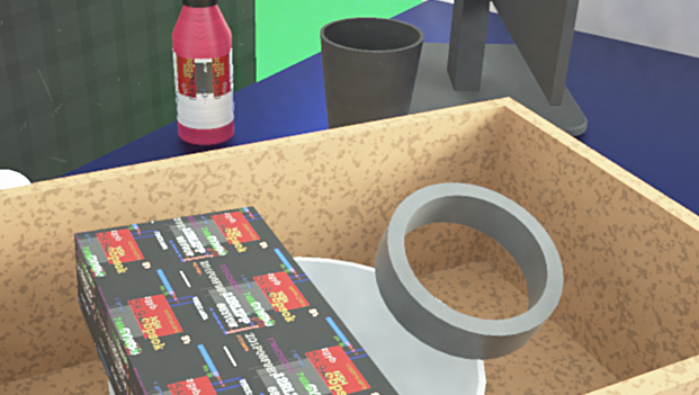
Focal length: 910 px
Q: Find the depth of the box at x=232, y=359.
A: The box at x=232, y=359 is at a depth of 37.0 cm.
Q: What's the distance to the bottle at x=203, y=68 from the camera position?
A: The distance between the camera and the bottle at x=203, y=68 comes out to 75.6 cm.
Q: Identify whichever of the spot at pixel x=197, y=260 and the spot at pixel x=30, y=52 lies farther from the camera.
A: For the spot at pixel x=197, y=260 versus the spot at pixel x=30, y=52, the deeper object is the spot at pixel x=30, y=52.
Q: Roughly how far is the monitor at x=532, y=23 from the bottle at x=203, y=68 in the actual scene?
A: Straight-line distance, the monitor at x=532, y=23 to the bottle at x=203, y=68: 26.9 cm.
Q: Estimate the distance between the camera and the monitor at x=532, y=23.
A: The monitor at x=532, y=23 is at a depth of 69.7 cm.
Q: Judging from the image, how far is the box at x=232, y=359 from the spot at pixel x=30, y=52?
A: The actual distance between the box at x=232, y=359 and the spot at pixel x=30, y=52 is close to 78.8 cm.
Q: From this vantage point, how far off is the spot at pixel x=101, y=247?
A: The distance from the camera to the spot at pixel x=101, y=247 is 43.2 cm.
